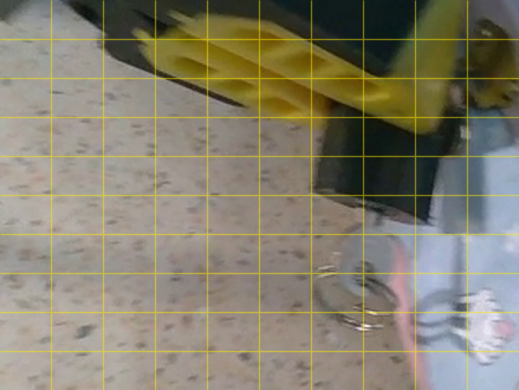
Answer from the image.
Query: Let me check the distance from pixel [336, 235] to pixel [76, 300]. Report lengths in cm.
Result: Roughly 8.8 cm
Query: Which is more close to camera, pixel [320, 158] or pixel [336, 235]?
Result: Pixel [320, 158]
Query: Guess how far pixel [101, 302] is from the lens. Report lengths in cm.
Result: Roughly 20.6 cm
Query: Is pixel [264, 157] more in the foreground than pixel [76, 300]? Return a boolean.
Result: False
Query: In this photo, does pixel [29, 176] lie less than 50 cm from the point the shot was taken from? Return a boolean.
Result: True
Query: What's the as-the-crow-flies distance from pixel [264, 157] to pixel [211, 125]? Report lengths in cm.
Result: Roughly 2.3 cm
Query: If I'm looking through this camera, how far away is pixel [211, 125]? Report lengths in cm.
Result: Roughly 24.6 cm
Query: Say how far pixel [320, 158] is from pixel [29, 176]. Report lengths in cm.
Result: Roughly 12.1 cm
